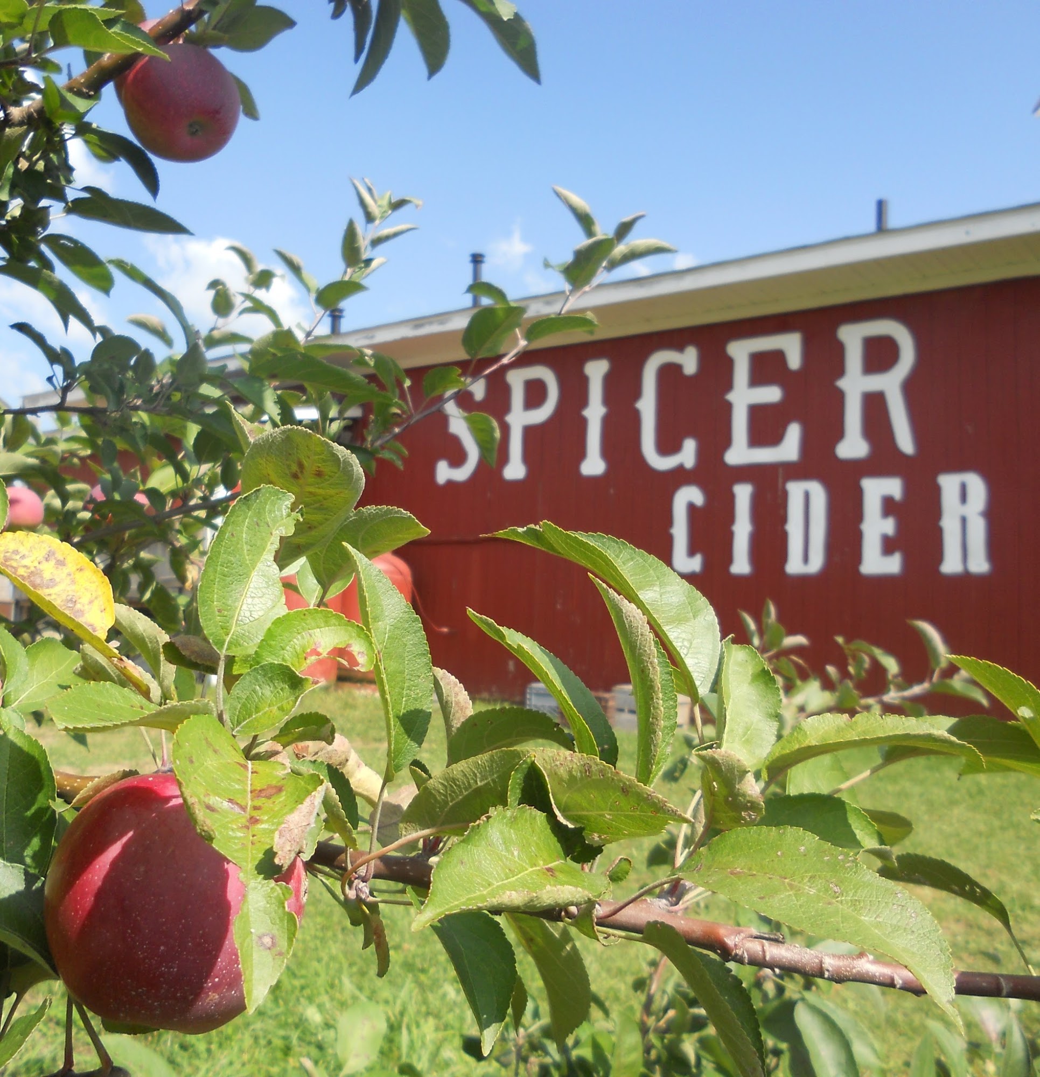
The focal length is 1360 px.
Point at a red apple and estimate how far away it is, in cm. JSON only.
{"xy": [148, 911], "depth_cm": 41.3}
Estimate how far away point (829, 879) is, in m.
0.376
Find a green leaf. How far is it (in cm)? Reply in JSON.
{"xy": [826, 897], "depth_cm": 37.2}
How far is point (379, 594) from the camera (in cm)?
41.5
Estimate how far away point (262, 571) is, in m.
0.416
